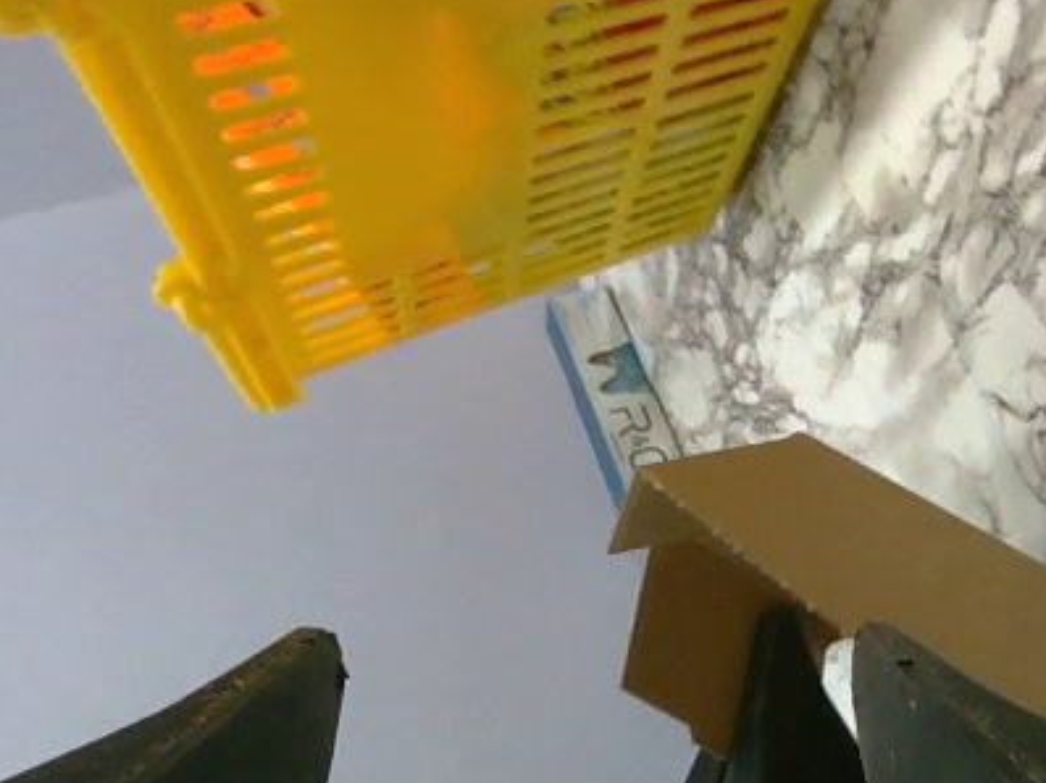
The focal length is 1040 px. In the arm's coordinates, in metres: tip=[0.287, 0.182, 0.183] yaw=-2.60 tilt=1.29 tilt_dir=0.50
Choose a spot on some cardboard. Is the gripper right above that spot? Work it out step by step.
Cardboard: pixel (747, 526)
Going straight down, the gripper lands: right of the image
Error right in the image ≈ -0.057 m
Error up in the image ≈ -0.052 m
Image right, in the arm's axes = (cos(yaw), sin(yaw)) = (cos(-2.60), sin(-2.60)) = (-0.857, -0.516)
Image up, in the arm's axes = (-sin(yaw), cos(yaw)) = (0.516, -0.857)
Move = error right · image right + error up · image up = -0.057 · (-0.857, -0.516) + (-0.052) · (0.516, -0.857) = (0.022, 0.074) m
Target = tip + move = (0.287, 0.182) + (0.022, 0.074) = (0.309, 0.256) m
Length of the move = √(0.022² + 0.074²) = 0.077 m
Lined up (within 0.02 m)? 0.077 ≥ 0.02, so no
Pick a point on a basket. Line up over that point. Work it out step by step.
Basket: pixel (403, 101)
Going straight down, the gripper lands: right of the image
Error right in the image ≈ -0.224 m
Error up in the image ≈ -0.023 m
Image right, in the arm's axes = (cos(yaw), sin(yaw)) = (cos(-2.60), sin(-2.60)) = (-0.857, -0.516)
Image up, in the arm's axes = (-sin(yaw), cos(yaw)) = (0.516, -0.857)
Move = error right · image right + error up · image up = -0.224 · (-0.857, -0.516) + (-0.023) · (0.516, -0.857) = (0.180, 0.135) m
Target = tip + move = (0.287, 0.182) + (0.180, 0.135) = (0.467, 0.317) m
Length of the move = √(0.180² + 0.135²) = 0.225 m
Lined up before the move (within 0.02 m)? 0.225 ≥ 0.02, so no
